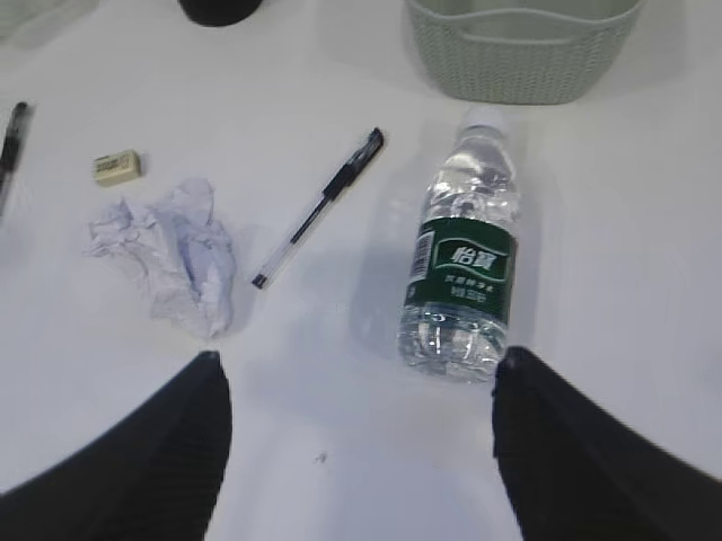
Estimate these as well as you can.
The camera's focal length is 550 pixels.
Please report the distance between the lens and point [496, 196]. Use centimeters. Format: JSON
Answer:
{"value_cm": 33.0}
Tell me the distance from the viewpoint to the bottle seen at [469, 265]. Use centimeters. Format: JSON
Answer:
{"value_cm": 30.6}
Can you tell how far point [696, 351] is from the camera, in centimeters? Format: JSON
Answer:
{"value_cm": 32.4}
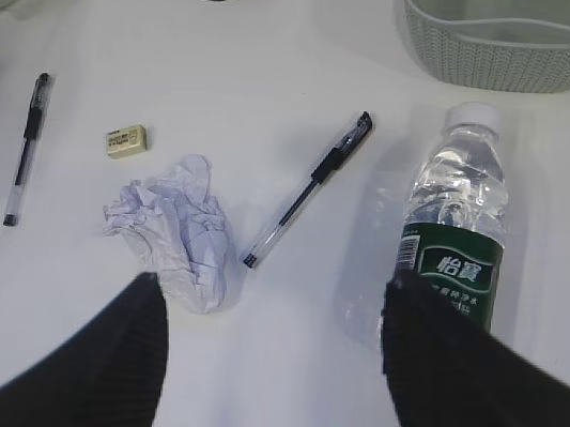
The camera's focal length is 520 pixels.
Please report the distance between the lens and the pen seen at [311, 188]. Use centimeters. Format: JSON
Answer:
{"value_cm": 40.1}
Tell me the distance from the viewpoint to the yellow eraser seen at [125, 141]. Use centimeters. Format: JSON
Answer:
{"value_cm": 44.6}
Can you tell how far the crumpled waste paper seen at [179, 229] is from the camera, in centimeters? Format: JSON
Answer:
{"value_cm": 36.4}
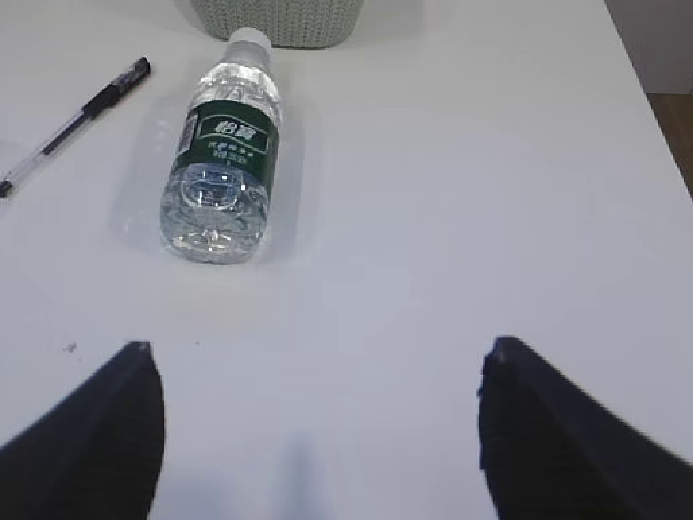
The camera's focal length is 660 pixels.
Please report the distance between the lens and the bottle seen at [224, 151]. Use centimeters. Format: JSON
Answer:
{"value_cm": 36.7}
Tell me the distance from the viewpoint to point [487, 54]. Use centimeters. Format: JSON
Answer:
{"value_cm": 53.6}
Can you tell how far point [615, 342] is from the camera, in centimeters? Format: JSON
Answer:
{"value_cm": 39.1}
